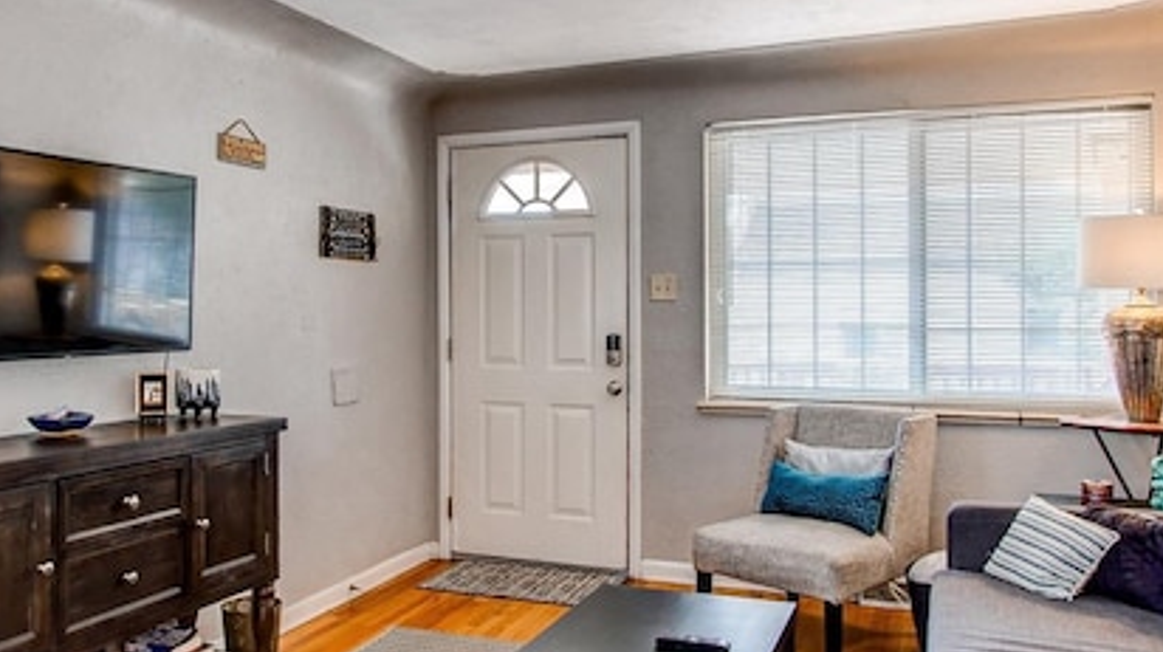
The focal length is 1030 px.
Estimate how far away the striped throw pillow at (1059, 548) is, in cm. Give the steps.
Opposite edges: (1005, 531), (1095, 572)
Real size ≈ 27.8 cm
Size in the image = √((1095 − 1005)² + (572 − 531)²) = 99 px
Depth = focal length × real size ÷ size in the image = 1030 × 27.8 ÷ 99 = 289.2 cm
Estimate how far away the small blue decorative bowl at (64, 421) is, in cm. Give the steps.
Opposite edges: (29, 426), (94, 416)
Real size ≈ 18.1 cm
Size in the image = √((94 − 29)² + (426 − 416)²) = 66 px
Depth = focal length × real size ÷ size in the image = 1030 × 18.1 ÷ 66 = 282.5 cm
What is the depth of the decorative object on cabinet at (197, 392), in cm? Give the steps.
Opposite edges: (197, 368), (197, 422)
Real size ≈ 17.4 cm
Size in the image = 422 − 368 = 54 px
Depth = focal length × real size ÷ size in the image = 1030 × 17.4 ÷ 54 = 331.9 cm
